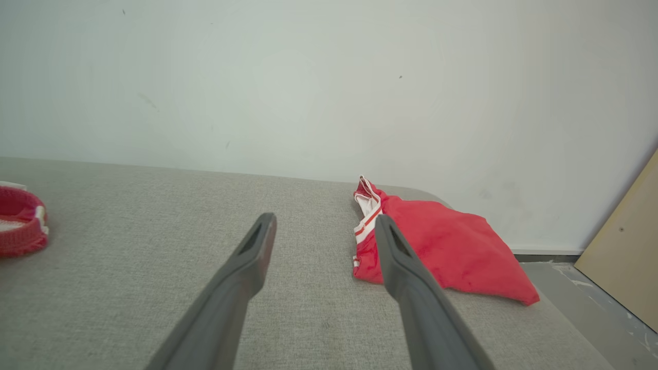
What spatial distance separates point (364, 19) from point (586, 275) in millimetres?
1135

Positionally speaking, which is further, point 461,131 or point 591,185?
point 591,185

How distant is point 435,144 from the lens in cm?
64.0

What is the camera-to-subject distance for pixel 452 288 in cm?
25.0

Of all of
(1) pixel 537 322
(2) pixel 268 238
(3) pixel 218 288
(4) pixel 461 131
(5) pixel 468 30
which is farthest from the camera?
(4) pixel 461 131

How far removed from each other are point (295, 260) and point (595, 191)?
1057 mm

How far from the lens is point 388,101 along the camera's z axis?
0.58 metres

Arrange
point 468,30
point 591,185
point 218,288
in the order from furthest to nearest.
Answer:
point 591,185 > point 468,30 > point 218,288

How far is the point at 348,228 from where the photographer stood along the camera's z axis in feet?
1.04

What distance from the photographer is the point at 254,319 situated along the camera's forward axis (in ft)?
0.63

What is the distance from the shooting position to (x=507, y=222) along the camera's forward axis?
0.79 meters

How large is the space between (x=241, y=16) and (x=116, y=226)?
1.485ft

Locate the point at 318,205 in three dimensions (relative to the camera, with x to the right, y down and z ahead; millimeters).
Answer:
(-11, 1, 361)

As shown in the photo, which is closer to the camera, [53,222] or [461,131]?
[53,222]

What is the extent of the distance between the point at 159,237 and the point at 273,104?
0.41 m

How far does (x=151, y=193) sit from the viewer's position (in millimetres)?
322

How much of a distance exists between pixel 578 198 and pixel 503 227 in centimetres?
27.0

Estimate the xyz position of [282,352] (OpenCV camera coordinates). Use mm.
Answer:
(-30, 106, 177)

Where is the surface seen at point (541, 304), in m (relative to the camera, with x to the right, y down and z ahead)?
(0.240, 0.111, 0.265)

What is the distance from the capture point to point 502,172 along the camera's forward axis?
2.299 feet

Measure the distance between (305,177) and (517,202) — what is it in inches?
26.07

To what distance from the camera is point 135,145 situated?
569 mm

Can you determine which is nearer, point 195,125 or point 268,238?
point 268,238
